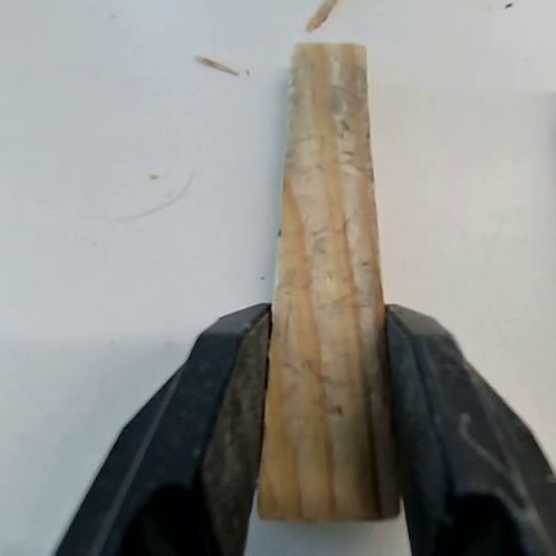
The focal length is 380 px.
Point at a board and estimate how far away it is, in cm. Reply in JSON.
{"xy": [329, 465], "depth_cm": 8.4}
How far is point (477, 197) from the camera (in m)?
0.124
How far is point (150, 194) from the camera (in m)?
0.123
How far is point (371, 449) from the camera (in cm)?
8.2
